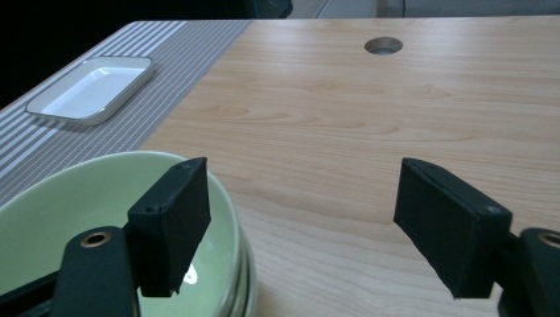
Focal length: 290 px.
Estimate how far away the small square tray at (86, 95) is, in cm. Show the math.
Physical span ≈ 15.2 cm
Edges: (55, 119), (140, 57)
Span in the image = √((140 - 55)² + (119 - 57)²) = 105 px
Distance from the camera = focal length × physical span / span in the image = 290 × 15.2 / 105 = 42.0 cm
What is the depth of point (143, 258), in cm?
6.9
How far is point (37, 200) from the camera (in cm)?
15.4
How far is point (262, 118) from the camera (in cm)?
32.9
